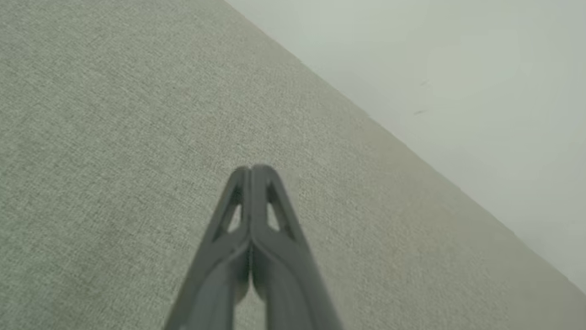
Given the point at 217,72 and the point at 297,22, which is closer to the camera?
the point at 217,72

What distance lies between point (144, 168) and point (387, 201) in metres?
0.22

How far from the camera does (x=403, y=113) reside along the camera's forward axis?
688 mm

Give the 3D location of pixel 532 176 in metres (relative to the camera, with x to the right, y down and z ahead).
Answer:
(0.398, 0.019, 0.734)

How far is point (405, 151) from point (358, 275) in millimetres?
247

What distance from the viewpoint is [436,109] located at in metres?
0.68

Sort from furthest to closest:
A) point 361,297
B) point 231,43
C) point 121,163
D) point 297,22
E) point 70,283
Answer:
1. point 297,22
2. point 231,43
3. point 361,297
4. point 121,163
5. point 70,283

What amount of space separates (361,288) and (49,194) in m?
0.19

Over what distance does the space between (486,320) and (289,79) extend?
0.876 feet

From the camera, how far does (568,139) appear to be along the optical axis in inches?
27.23

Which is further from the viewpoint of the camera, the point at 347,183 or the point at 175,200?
the point at 347,183

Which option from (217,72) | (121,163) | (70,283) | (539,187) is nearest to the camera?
(70,283)

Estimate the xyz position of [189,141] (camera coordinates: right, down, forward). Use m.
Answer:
(-0.063, -0.014, 0.246)

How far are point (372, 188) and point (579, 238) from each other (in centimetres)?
64.1

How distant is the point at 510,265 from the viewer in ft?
1.55

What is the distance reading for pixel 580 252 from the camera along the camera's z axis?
2.677ft

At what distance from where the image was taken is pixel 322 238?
0.27 metres

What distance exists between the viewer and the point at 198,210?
21.9 cm

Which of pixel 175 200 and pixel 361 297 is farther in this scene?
pixel 361 297

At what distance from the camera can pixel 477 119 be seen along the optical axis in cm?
68.5

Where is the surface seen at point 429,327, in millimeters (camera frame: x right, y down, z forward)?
(92, 112, 291)

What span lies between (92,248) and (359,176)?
235 mm

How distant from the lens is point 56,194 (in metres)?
0.17
